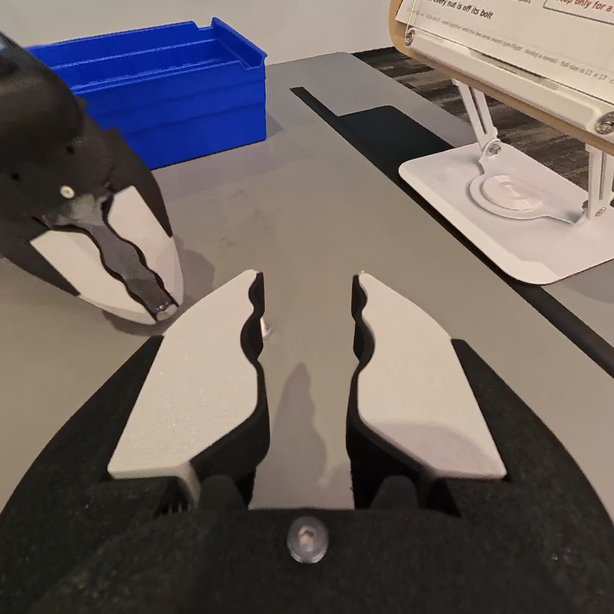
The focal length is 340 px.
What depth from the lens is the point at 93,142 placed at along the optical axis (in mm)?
197

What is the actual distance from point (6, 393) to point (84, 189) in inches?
6.68

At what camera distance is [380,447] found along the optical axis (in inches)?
2.65

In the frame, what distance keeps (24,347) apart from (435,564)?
1.109 ft

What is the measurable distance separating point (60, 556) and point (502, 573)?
62mm

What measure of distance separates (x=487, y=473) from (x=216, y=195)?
0.402 m

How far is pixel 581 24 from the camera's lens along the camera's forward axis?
8.13 inches

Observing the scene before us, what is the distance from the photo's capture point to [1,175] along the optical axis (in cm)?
18.0

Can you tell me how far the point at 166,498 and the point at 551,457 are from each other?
2.76 inches

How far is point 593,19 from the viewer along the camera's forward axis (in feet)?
0.662

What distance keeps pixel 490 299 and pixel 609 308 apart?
3.74 inches

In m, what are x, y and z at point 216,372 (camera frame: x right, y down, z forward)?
(-0.022, 0.015, 0.081)

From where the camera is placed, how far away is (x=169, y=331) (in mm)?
94

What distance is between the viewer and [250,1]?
2.327 m

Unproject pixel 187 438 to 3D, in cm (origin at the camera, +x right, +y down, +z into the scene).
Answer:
(-2.3, 2.5, 6.7)

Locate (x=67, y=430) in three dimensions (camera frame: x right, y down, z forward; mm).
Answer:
(-47, 24, 68)

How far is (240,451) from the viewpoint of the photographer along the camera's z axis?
7.0 cm

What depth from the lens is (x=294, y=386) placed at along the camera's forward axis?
0.820 ft
